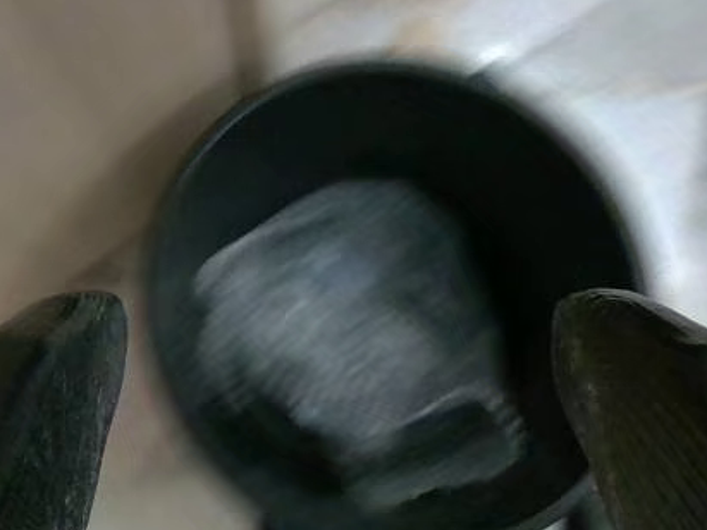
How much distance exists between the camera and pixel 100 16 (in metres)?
0.32

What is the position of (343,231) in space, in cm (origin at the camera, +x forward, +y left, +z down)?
(58.2, 1.0, -2.8)

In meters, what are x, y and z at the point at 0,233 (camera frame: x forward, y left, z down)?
(0.412, 0.217, -0.020)

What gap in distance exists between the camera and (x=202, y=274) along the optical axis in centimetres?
50.6

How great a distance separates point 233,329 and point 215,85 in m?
0.19

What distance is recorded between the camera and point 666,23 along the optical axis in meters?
0.82

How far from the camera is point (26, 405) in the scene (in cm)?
6.5

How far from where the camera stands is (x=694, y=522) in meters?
0.07

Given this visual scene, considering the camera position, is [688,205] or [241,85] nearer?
[241,85]

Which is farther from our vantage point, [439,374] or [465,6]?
[465,6]

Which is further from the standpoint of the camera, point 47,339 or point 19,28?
point 19,28

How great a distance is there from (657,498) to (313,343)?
0.49 metres

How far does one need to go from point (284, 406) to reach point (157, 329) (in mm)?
195

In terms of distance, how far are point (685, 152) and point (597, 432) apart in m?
0.76

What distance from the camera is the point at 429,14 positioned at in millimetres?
782

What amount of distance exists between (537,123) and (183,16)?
21.5cm

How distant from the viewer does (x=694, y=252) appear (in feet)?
2.38

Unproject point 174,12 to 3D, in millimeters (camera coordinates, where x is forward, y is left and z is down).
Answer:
(354, 93, -130)

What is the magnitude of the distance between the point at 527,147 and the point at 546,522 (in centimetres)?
22.0

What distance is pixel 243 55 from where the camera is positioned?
43.7 centimetres

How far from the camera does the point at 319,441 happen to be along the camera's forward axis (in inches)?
21.71

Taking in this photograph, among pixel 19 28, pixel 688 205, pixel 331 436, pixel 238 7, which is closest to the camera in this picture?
pixel 19 28

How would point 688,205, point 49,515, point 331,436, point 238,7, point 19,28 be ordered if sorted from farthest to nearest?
point 688,205
point 331,436
point 238,7
point 19,28
point 49,515
